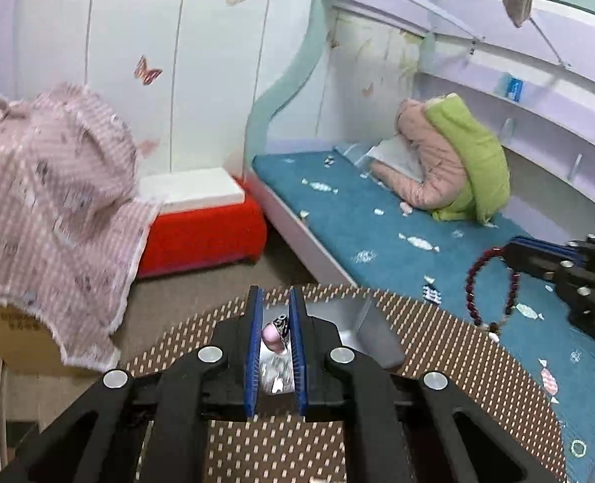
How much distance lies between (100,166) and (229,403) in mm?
1022

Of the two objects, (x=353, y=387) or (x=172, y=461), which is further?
(x=353, y=387)

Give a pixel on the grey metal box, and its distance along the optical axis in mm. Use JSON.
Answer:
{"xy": [367, 326], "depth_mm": 341}

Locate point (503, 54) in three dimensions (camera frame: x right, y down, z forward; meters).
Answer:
(1.216, -1.029, 1.212)

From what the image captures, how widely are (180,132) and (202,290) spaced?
73.8 centimetres

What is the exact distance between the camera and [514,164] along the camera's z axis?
1.366m

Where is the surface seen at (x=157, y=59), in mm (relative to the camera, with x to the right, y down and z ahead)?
(-586, -767, 1029)

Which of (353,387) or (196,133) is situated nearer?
(353,387)

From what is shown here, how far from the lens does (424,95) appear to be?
1752 millimetres

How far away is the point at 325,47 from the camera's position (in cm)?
135.7

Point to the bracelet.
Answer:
(492,292)

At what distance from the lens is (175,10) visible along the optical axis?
932mm

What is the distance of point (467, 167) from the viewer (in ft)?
3.877

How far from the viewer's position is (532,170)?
49.98 inches

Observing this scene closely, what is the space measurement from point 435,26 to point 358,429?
2.230m

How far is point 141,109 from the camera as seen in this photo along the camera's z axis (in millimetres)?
1126

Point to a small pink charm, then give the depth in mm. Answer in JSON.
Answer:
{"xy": [273, 337], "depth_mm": 125}

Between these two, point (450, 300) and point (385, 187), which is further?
point (385, 187)

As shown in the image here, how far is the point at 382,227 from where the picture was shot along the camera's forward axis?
3.837 feet

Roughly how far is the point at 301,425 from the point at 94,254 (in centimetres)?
86.0
